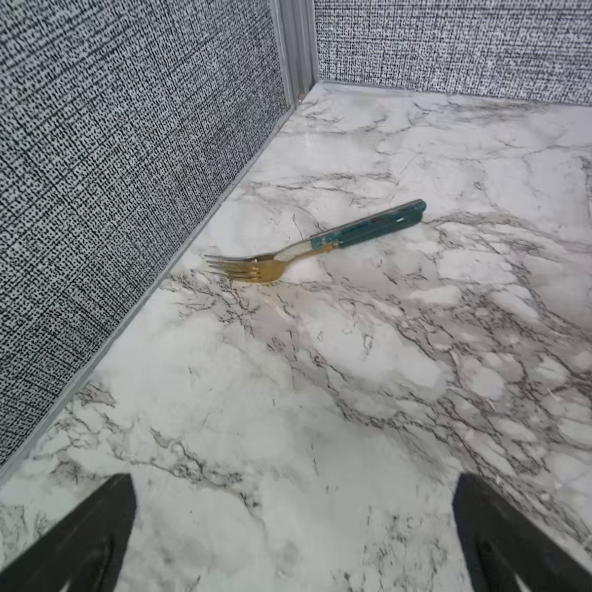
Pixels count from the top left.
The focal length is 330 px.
The Euclidean distance from the gripper fingertips to the green-handled gold fork is 23 centimetres.
